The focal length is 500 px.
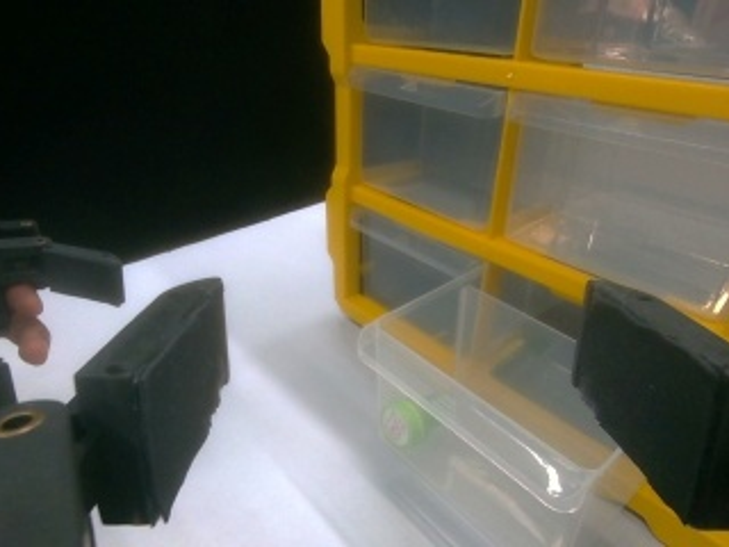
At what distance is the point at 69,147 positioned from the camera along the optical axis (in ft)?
1.460

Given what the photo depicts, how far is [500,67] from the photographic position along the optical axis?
247 mm

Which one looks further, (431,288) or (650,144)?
(431,288)

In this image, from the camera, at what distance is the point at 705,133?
7.56 inches

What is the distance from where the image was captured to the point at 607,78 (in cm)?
21.3

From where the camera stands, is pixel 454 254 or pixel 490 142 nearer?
pixel 490 142

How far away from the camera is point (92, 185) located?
471mm

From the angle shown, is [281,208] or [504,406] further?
[281,208]

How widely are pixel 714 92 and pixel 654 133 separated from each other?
2.3 centimetres

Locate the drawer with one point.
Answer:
[477, 388]

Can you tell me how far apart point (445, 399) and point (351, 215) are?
0.198 metres

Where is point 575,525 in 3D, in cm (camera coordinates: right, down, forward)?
(7.9, 9.5, 18.7)

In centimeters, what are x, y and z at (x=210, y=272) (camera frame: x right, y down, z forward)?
(-15.3, -0.1, 48.9)

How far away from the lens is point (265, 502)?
0.272 meters

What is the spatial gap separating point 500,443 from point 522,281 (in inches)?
4.80

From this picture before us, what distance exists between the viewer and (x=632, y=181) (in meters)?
0.227

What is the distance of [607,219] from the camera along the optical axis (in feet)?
0.792

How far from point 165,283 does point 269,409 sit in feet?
0.668
